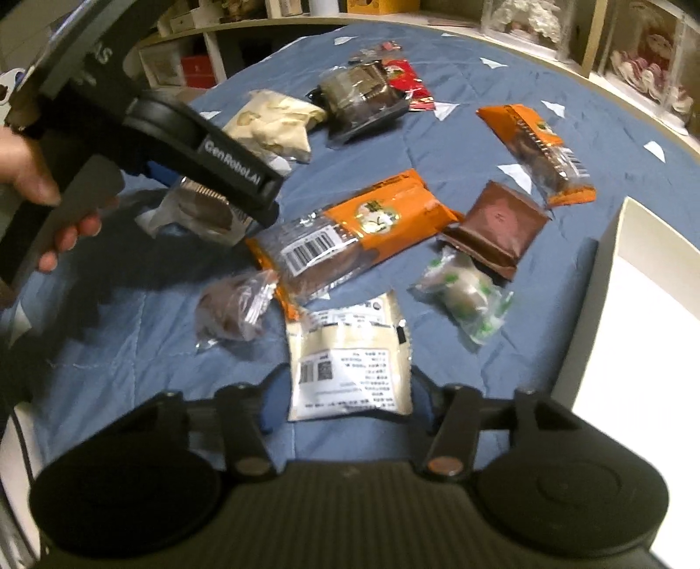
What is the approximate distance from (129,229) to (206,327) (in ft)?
0.434

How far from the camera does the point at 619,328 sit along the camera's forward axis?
0.168 metres

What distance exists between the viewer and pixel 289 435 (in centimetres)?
15.1

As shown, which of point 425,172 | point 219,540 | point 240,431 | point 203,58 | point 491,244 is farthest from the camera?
point 203,58

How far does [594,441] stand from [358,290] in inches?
6.00

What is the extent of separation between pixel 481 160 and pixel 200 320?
248mm

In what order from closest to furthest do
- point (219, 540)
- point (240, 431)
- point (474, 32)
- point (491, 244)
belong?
point (219, 540) → point (240, 431) → point (491, 244) → point (474, 32)

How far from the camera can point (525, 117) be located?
23.0 centimetres

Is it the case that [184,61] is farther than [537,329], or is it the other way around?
[184,61]

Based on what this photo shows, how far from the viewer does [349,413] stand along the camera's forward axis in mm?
155

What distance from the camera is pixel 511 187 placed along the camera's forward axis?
0.229 metres

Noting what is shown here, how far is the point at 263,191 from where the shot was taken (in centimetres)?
14.9

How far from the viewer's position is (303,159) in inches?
9.85

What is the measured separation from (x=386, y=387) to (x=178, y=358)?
0.123m

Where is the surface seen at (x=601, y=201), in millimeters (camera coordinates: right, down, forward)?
(226, -86, 219)

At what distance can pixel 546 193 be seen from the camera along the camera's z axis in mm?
221

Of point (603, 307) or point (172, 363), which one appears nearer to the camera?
point (603, 307)

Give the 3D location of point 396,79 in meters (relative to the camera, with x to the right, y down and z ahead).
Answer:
(0.045, -0.214, 0.267)

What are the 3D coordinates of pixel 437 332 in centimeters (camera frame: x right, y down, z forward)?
(4.9, 2.0, 17.9)

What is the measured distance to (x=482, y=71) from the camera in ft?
1.026

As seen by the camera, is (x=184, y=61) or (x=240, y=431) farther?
(x=184, y=61)

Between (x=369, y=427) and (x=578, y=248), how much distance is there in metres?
0.199

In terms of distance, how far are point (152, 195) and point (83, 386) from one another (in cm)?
17.0
